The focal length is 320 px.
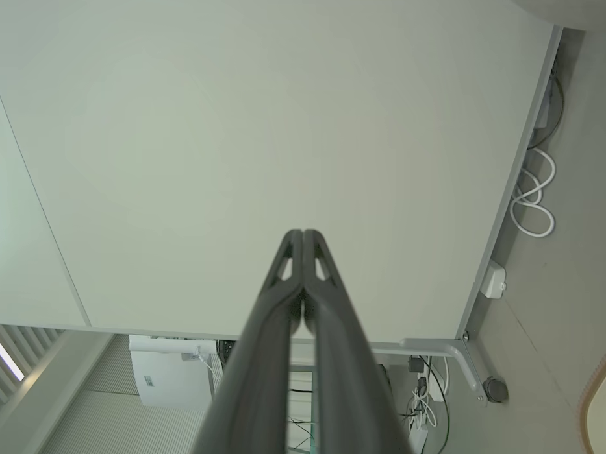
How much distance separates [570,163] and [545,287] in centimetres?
27.7

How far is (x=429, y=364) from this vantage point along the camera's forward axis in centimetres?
133.3

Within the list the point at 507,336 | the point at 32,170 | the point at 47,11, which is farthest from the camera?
the point at 507,336

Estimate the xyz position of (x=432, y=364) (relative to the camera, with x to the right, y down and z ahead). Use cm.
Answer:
(56.1, 59.8, 136.7)

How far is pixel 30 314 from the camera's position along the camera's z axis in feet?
3.336

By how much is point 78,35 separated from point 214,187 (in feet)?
1.303

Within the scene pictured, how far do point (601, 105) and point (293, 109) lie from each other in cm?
57.9

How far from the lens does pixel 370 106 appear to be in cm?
64.9

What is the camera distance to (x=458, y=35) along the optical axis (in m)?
0.578

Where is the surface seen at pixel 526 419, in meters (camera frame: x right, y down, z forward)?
(0.542, 0.470, 0.741)

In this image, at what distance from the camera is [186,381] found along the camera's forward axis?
47.27 inches

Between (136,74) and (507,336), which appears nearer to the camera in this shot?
(136,74)

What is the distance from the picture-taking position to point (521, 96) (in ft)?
2.050

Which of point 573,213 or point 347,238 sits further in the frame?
point 347,238

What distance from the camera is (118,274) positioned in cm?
91.0

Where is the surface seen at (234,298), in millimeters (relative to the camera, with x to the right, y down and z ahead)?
(-200, 210, 934)

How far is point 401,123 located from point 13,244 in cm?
108.1

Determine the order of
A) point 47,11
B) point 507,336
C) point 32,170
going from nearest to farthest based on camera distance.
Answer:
point 47,11 → point 32,170 → point 507,336

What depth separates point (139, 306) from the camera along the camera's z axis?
97.1cm

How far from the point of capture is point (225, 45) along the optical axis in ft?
1.988

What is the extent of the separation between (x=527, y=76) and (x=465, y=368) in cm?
77.7

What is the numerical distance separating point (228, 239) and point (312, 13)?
1.785 ft

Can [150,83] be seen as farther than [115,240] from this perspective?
No
